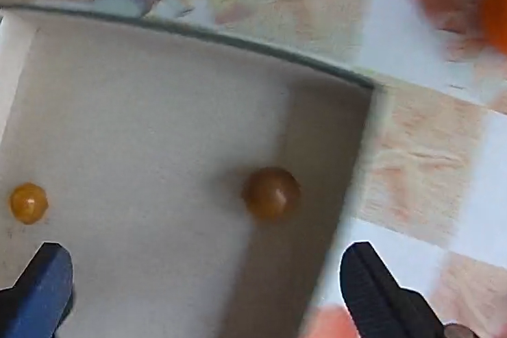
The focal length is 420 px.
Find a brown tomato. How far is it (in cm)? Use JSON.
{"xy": [272, 193], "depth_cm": 17.1}
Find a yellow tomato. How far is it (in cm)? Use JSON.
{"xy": [29, 201], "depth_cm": 20.6}
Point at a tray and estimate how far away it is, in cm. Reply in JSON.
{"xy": [188, 39], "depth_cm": 18.0}
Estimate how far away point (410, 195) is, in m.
0.164
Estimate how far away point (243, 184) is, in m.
0.187
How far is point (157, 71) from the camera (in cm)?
20.9
